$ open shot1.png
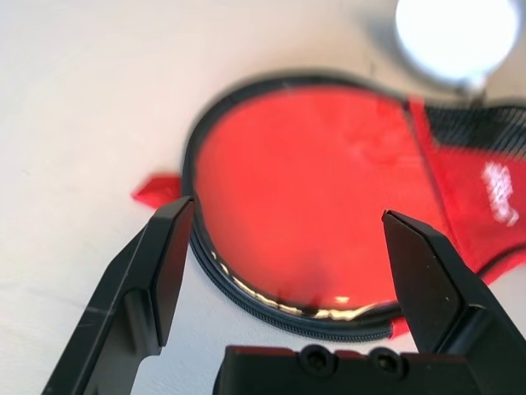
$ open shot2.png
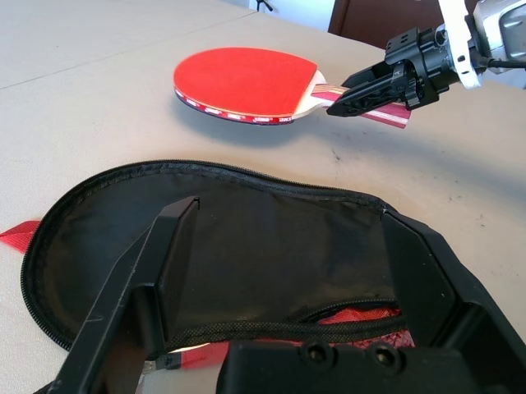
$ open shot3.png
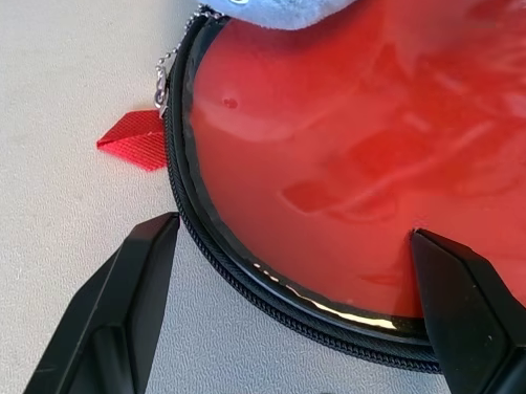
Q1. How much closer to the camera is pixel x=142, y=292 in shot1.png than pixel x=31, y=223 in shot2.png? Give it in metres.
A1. 0.160 m

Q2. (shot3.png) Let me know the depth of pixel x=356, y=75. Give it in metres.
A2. 0.166 m

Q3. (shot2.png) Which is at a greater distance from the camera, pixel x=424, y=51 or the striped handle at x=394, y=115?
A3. the striped handle at x=394, y=115

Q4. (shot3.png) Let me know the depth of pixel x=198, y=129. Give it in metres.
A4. 0.153 m

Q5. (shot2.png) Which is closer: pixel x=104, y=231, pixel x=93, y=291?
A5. pixel x=93, y=291

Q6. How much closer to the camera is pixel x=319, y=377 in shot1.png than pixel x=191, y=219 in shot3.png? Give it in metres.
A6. 0.080 m

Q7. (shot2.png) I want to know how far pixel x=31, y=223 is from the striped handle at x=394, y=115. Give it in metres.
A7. 0.324 m

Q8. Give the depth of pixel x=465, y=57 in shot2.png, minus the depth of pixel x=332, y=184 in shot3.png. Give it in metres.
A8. 0.102 m

